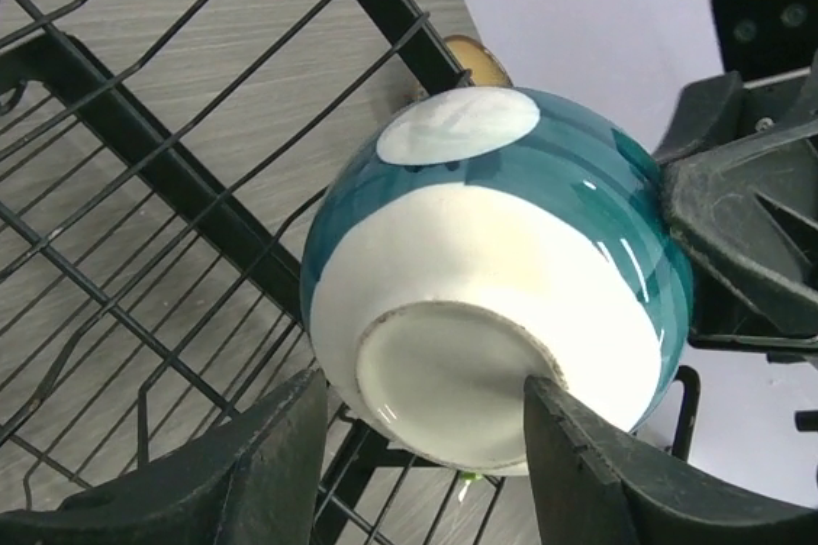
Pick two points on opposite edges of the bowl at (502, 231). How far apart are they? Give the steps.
Actual span ≈ 8.9 cm
Edges: (315, 350), (657, 213)
Span in the image = √((657 - 315)² + (350 - 213)²) = 368 px
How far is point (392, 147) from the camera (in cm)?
15.4
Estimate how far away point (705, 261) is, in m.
0.156
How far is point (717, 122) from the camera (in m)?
0.216
